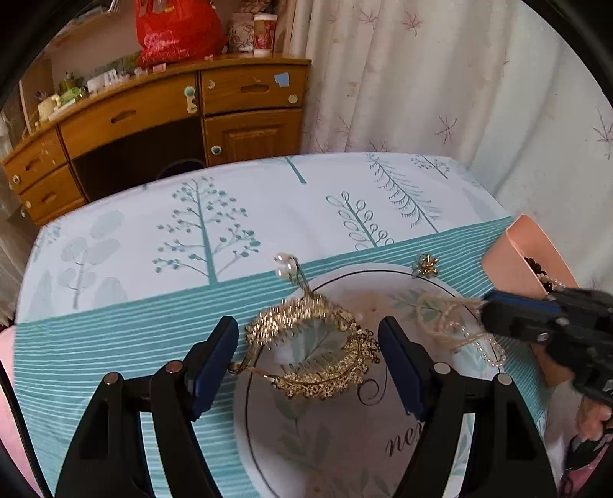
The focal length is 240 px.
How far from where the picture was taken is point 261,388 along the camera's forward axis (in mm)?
118

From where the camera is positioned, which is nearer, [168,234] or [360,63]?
[168,234]

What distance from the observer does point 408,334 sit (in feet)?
0.480

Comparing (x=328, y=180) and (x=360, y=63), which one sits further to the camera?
(x=360, y=63)

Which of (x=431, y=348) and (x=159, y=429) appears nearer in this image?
(x=159, y=429)

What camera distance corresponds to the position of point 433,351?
140 millimetres

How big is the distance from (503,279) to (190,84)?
2.631ft

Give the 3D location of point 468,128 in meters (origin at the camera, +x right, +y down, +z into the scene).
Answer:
(0.304, -0.245, 0.309)

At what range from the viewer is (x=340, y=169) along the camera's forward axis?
25.2cm

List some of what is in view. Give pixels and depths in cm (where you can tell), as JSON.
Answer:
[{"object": "small gold flower clip", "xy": [425, 264], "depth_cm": 16.9}, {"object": "necklace", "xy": [448, 318]}, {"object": "tree-print tablecloth", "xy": [267, 207], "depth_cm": 20.2}, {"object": "wooden desk", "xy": [153, 115], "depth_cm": 49.7}, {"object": "gold hair comb", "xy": [326, 383], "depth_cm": 10.1}]

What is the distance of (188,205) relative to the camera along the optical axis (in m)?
0.194

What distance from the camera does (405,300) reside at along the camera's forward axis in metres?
0.162

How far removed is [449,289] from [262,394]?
165 mm

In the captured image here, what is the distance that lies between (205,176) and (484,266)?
304mm

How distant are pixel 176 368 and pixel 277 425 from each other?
70 mm

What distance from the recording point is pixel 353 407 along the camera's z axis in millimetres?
116

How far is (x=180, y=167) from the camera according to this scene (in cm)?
94.5

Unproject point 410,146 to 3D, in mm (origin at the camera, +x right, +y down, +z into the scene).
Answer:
(250, -270, 475)
